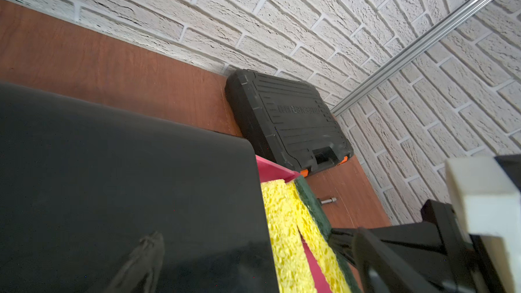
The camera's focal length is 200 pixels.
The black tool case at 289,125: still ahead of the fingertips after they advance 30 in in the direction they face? no
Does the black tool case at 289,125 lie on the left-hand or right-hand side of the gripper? right
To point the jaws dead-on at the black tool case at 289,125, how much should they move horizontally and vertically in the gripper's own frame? 2.6 in right, then 4.7 in down
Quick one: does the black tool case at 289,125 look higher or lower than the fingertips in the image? higher
